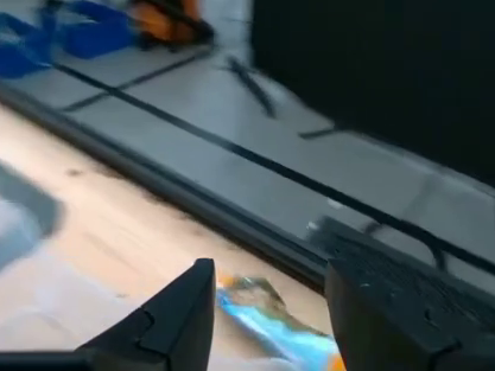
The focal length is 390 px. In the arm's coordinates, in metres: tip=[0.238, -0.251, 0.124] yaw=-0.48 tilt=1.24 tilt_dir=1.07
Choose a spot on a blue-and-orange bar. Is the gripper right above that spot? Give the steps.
Blue-and-orange bar: pixel (268, 319)
Going straight down, the gripper lands: below the picture
Offset right in the picture: about 0.017 m
Offset up in the picture: about 0.069 m
Picture right, in the arm's axes = (cos(yaw), sin(yaw)) = (cos(-0.48), sin(-0.48)) = (0.887, -0.462)
Picture up, in the arm's axes = (-sin(yaw), cos(yaw)) = (0.462, 0.887)
Move = offset right * picture right + offset up * picture up = 0.017 * (0.887, -0.462) + 0.069 * (0.462, 0.887) = (0.047, 0.053) m
Target = tip + move = (0.238, -0.251) + (0.047, 0.053) = (0.285, -0.198) m
Length of the move = sqrt(0.047^2 + 0.053^2) = 0.071 m
Lined up (within 0.02 m)? 0.071 >= 0.02, so no
